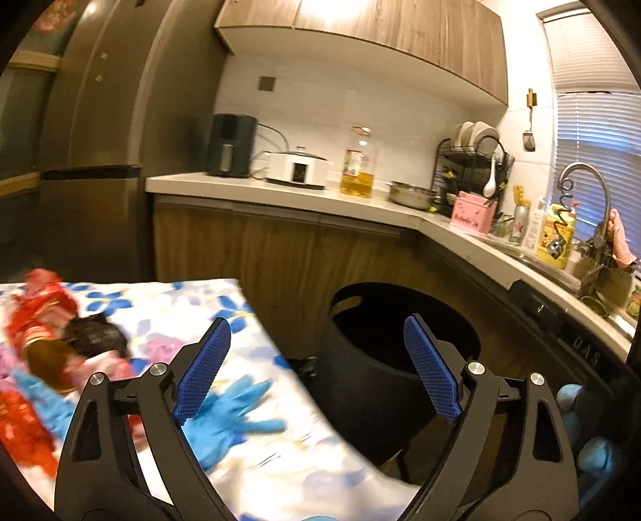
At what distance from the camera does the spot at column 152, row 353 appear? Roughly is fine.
24 cm.

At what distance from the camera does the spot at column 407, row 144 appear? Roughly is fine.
124 cm.

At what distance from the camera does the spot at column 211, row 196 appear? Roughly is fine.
73 cm.

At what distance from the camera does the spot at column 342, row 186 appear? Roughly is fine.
112 cm.

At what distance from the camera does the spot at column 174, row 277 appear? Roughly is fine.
83 cm.

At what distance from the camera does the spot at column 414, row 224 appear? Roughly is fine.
79 cm.

